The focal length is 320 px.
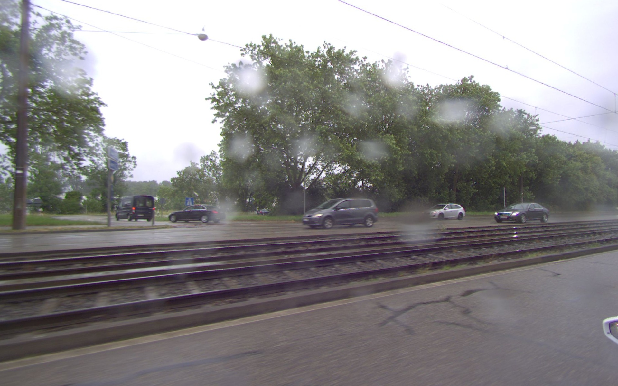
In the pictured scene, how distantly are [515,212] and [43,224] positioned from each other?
31741 millimetres

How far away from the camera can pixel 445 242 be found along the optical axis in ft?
35.5

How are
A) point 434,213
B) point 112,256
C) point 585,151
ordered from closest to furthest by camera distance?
point 112,256, point 434,213, point 585,151

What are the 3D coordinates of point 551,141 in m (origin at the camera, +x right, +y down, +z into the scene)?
(34.72, -7.53, 45.90)

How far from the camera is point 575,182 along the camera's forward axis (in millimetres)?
54633

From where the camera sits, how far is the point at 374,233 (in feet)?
43.8

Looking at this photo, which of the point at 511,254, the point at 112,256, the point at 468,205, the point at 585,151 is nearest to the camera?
the point at 112,256

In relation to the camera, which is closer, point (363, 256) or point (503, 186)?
point (363, 256)

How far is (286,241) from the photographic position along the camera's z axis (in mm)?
10446

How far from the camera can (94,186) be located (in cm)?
5885

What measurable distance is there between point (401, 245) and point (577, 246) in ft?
16.4

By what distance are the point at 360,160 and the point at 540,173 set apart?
34.4 meters

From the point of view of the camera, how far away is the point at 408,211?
34.5 meters

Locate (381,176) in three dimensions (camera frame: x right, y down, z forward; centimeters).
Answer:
(724, -186, 3271)

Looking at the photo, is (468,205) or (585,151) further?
(585,151)

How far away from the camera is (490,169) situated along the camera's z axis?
43430mm

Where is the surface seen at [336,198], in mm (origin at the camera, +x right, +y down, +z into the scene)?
(2963, 327, 37157)

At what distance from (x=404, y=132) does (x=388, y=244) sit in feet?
78.2

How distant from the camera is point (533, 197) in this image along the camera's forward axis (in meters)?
53.3

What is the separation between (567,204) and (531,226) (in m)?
49.6

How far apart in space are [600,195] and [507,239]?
6546 centimetres

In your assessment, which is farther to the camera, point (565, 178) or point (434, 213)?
point (565, 178)

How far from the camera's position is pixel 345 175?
46210 mm
